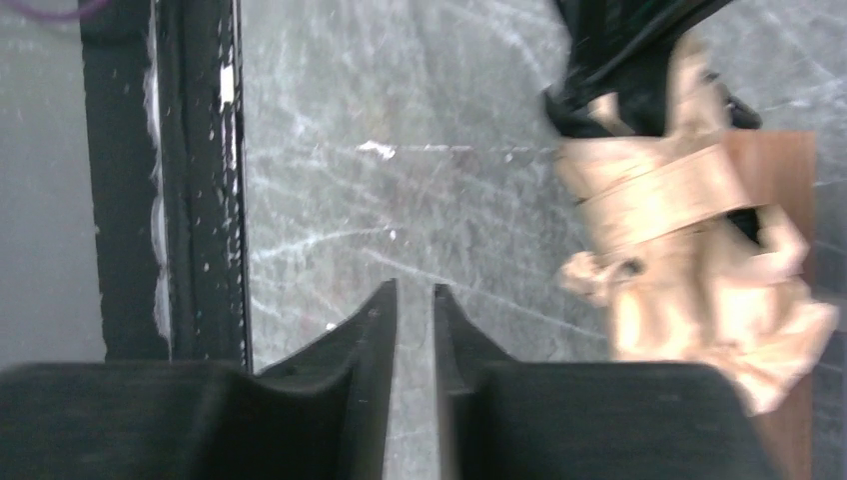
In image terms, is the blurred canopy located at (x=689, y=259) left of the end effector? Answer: no
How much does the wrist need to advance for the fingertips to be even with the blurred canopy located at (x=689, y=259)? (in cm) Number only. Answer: 3.3
